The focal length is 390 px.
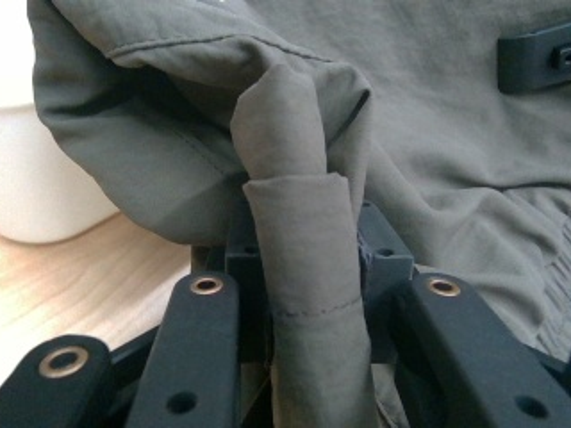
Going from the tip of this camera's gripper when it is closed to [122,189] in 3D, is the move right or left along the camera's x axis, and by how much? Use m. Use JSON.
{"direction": "left", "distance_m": 0.046}

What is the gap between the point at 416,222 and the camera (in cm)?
12.8

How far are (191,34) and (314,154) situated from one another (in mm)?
38

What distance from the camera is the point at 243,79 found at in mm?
85

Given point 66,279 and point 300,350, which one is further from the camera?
point 66,279

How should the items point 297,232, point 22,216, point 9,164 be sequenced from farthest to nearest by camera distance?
point 22,216 → point 9,164 → point 297,232

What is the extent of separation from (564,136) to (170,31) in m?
0.183

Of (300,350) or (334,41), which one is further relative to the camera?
(334,41)

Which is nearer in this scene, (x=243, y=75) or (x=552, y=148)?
(x=243, y=75)

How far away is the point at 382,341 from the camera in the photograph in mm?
81

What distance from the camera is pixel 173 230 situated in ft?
0.317

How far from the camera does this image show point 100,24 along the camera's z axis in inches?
3.15

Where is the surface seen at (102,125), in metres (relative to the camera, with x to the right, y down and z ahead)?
(-0.047, -0.023, 0.096)

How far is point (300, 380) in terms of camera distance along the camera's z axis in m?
0.068

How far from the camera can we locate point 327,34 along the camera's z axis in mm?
163

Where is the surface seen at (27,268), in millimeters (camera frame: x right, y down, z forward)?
(-134, 28, 192)

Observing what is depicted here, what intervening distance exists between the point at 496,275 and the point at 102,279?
181 millimetres

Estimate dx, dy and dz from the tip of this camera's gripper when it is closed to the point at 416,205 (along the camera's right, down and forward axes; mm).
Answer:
(38, -9, 16)

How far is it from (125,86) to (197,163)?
0.027 m

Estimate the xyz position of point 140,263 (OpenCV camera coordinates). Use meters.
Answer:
(-0.080, 0.027, 0.209)

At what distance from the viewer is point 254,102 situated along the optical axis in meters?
0.072

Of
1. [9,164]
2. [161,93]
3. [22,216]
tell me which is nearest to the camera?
[161,93]

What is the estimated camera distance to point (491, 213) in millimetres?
167

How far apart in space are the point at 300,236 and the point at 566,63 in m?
0.160

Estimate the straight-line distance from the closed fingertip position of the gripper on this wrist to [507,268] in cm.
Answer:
8.5

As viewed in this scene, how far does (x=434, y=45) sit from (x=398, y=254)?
0.451 feet

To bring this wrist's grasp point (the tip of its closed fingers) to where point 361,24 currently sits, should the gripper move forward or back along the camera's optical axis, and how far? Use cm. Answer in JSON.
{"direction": "forward", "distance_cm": 5.5}
